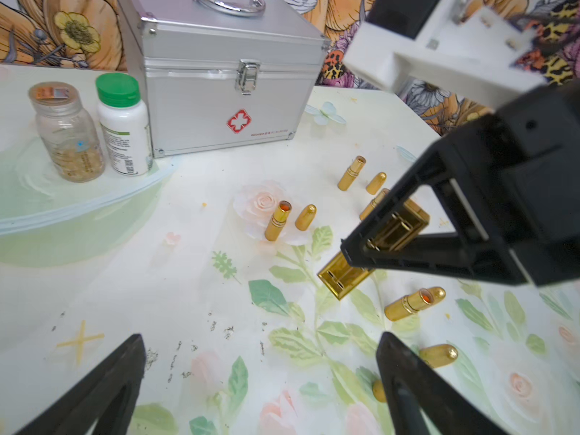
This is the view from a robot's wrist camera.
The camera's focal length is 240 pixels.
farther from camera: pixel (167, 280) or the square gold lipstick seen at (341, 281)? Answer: pixel (167, 280)
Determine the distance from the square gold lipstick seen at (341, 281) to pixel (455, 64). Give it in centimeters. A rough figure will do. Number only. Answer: 13
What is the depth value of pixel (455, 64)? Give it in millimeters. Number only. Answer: 114
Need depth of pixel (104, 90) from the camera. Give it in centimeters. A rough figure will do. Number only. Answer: 22
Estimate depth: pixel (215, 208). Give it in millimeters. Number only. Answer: 322
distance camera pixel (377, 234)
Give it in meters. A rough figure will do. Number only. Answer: 0.15
